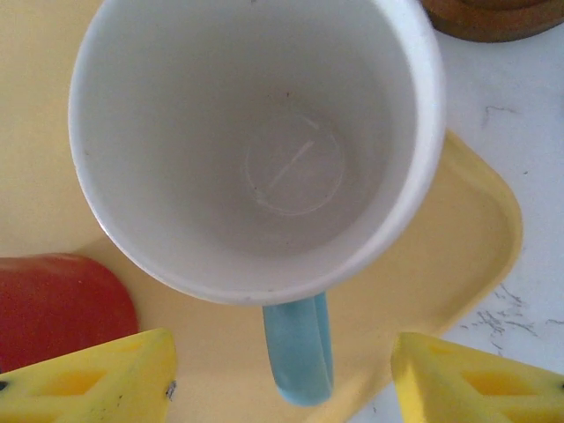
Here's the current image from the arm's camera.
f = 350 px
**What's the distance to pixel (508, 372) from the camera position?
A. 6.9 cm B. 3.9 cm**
A.

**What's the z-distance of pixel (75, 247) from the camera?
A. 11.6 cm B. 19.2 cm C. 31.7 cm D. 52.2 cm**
B.

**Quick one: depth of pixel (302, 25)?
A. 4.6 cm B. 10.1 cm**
B.

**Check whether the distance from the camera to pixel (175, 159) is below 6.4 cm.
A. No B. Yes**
A.

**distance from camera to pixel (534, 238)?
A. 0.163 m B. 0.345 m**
A.

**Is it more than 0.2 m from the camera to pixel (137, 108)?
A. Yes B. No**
B.

